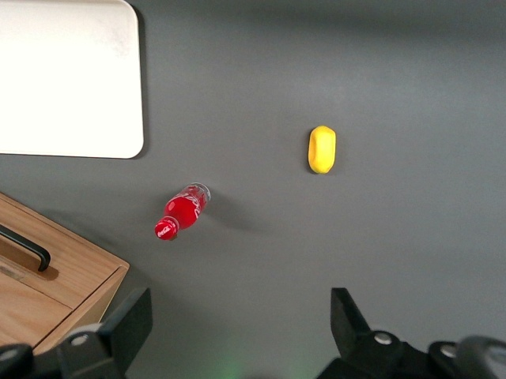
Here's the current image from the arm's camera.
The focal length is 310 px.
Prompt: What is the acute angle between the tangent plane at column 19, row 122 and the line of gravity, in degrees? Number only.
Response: 90

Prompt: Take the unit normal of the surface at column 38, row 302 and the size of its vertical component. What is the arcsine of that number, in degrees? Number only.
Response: 1

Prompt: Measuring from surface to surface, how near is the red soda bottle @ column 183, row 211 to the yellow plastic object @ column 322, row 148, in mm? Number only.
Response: 189

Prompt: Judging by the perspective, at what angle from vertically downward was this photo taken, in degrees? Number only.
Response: 14

